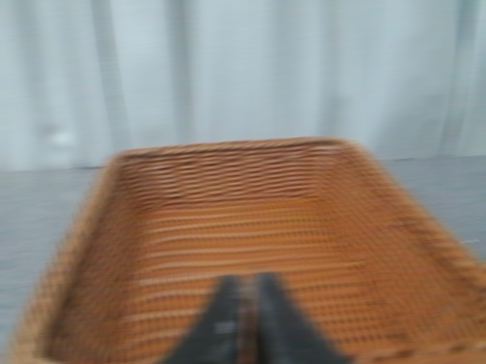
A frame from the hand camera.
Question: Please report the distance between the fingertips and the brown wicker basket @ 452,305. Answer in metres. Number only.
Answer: 0.208

